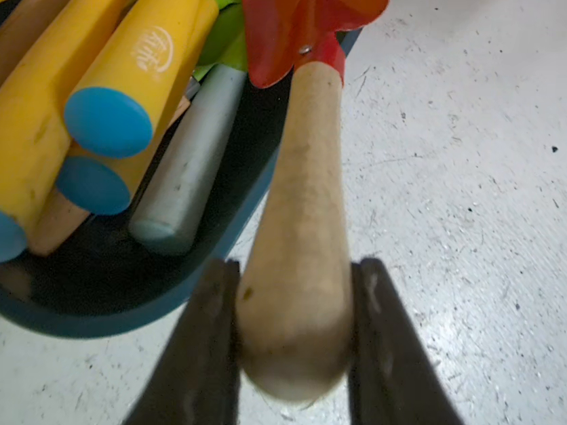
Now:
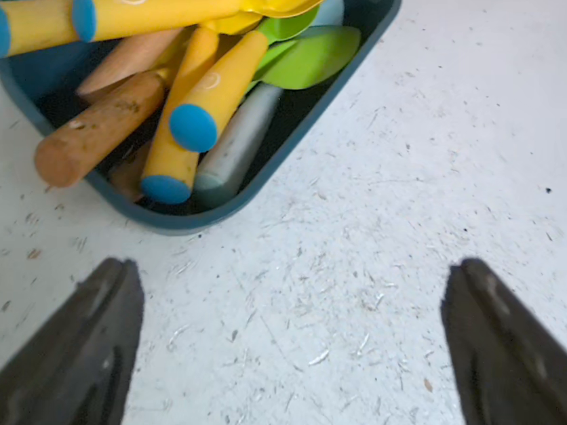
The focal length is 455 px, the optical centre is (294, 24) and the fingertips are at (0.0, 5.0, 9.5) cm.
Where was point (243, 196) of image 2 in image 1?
[201, 251]
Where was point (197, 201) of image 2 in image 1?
[145, 253]
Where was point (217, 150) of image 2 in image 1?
[162, 182]
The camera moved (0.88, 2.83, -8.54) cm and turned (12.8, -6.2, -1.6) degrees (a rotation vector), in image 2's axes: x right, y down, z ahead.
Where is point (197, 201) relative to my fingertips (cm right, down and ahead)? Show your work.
In image 1: (145, 253)
Lens distortion: small
With the camera's turn undone = (145, 253) rotated by (-12.8, 6.2, 1.6) degrees = (171, 384)
Disparity in y = 384 - 201 = 183 px
Pixels from centre = 384 - 24 = 360 px
Depth = (focal length × move down - pixels from centre × move ahead) / disparity = (455 × 2.83 - 360 × (-8.54)) / 183 = (1287.65 - (-3074.4)) / 183 = 4362.05 / 183 = 23.8 cm
Right of the camera ≈ -5.1 cm
Down from the camera ≈ 8.7 cm
Offset = (right, down, depth) - fingertips = (-5.1, 8.7, 23.8) - (0.0, 5.0, 9.5) = (-5.1, 3.7, 14.3) cm
Between the fingers? no
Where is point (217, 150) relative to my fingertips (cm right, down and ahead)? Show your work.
In image 1: (162, 182)
Lens distortion: small
With the camera's turn undone = (162, 182) rotated by (-12.8, 6.2, 1.6) degrees = (197, 298)
Disparity in y = 298 - 150 = 148 px
Pixels from centre = 298 - 24 = 274 px
Depth = (focal length × move down - pixels from centre × move ahead) / disparity = (455 × 2.83 - 274 × (-8.54)) / 148 = (1287.65 - (-2339.96)) / 148 = 3627.61 / 148 = 24.5 cm
Right of the camera ≈ -4.2 cm
Down from the camera ≈ 6.4 cm
Offset = (right, down, depth) - fingertips = (-4.2, 6.4, 24.5) - (0.0, 5.0, 9.5) = (-4.2, 1.4, 15.0) cm
Between the fingers? no
